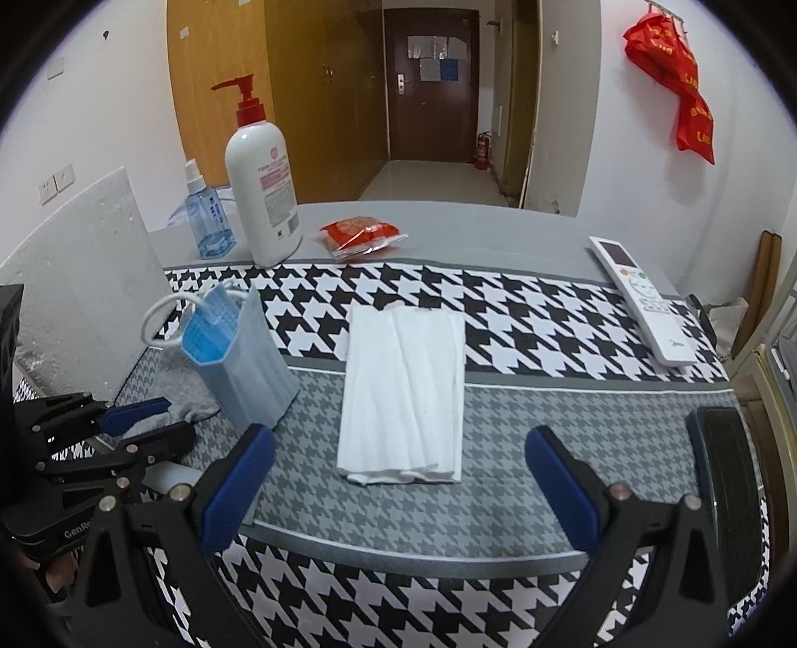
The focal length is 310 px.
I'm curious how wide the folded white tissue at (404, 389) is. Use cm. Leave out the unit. 6.7
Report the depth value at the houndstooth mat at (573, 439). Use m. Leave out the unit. 0.153
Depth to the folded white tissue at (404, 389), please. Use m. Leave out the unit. 0.165
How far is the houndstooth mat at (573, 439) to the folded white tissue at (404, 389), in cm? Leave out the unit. 10.7
